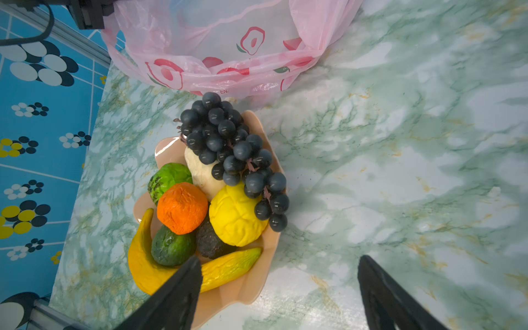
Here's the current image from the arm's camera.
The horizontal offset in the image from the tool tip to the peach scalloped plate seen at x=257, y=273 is 2 cm left.
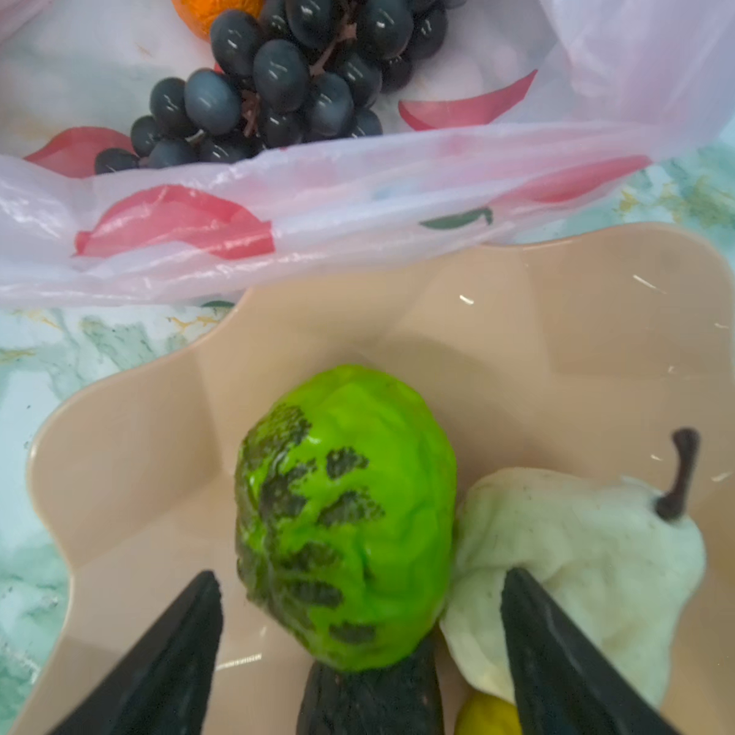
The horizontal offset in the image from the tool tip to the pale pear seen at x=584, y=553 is 6 cm right.
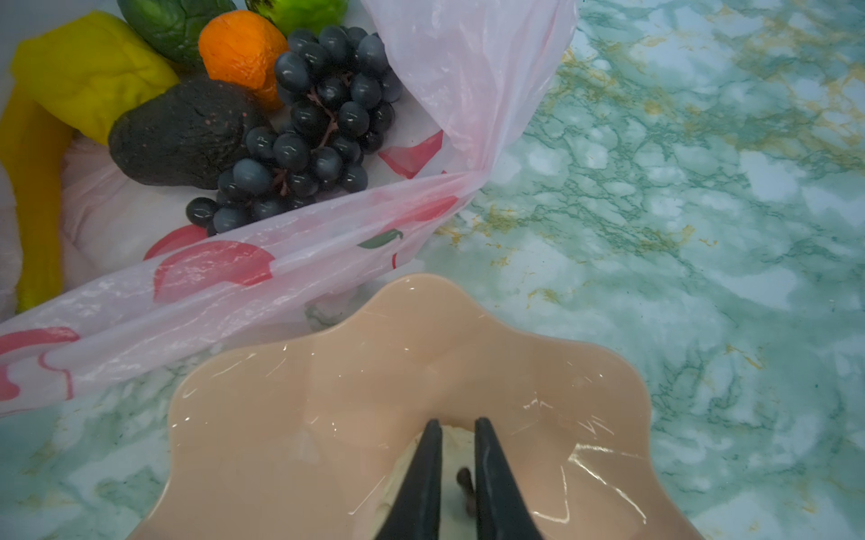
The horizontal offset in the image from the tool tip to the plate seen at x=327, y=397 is 6 cm left.
